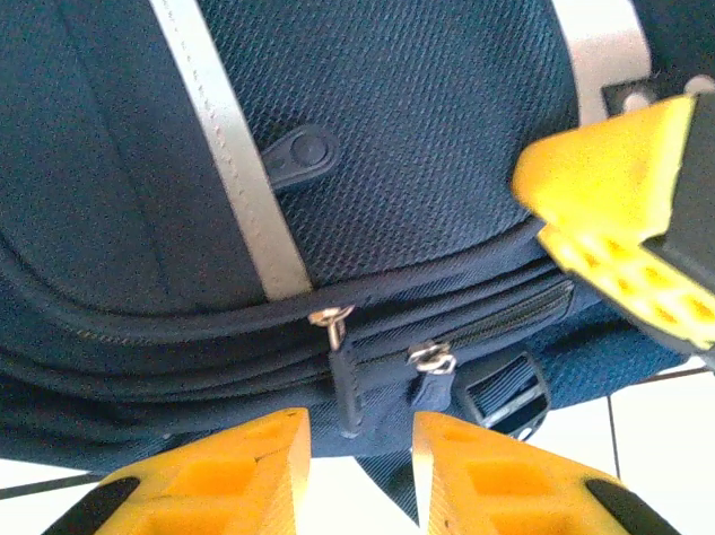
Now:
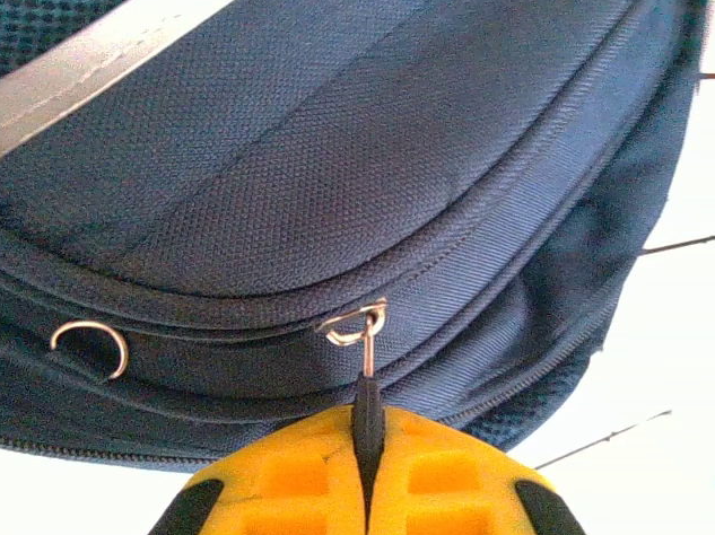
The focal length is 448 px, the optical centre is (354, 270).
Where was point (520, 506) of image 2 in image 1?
on the gripper
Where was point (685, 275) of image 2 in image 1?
[712, 403]
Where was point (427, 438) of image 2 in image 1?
on the gripper
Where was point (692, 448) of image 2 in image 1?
out of view
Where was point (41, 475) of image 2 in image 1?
out of view
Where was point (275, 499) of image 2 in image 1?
on the gripper
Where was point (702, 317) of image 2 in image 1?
out of view
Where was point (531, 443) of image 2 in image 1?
out of view
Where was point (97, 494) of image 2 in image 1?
out of view
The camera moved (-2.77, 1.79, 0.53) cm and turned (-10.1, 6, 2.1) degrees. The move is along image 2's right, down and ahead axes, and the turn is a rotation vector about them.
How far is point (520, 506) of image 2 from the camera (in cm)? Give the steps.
In image 1: it moves with the camera, so can't triangulate
Depth ≈ 5.8 cm
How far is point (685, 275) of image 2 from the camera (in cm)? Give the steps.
In image 1: (712, 403)
Lens distortion: small
With the camera's turn undone = (712, 403) rotated by (10.1, -6, -2.1) degrees = (634, 303)
Disparity in x = 634 − 685 = -51 px
Pixels from centre = 634 − 354 = 280 px
Depth = (focal length × move right − pixels from centre × move ahead) ÷ disparity = (448 × (-2.77) − 280 × 0.53) ÷ (-51) = (-1240.96 − 148.4) ÷ (-51) = -1389.36 ÷ (-51) = 27.2 cm
